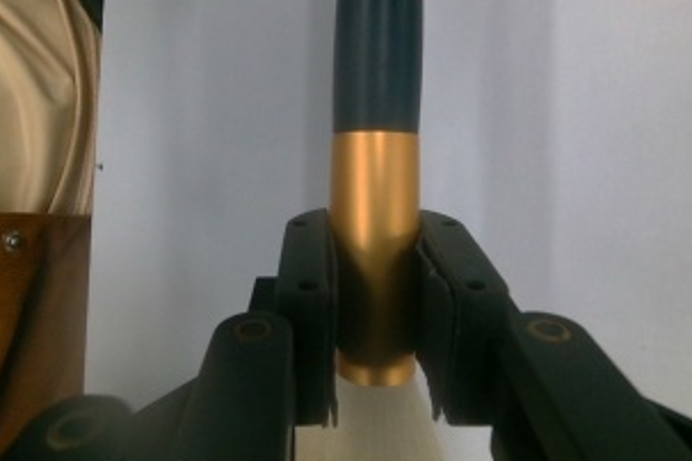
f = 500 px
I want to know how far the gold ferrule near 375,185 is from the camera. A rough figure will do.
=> 8 cm.
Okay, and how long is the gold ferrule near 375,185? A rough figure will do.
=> 4 cm.
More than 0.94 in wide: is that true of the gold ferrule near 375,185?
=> No.
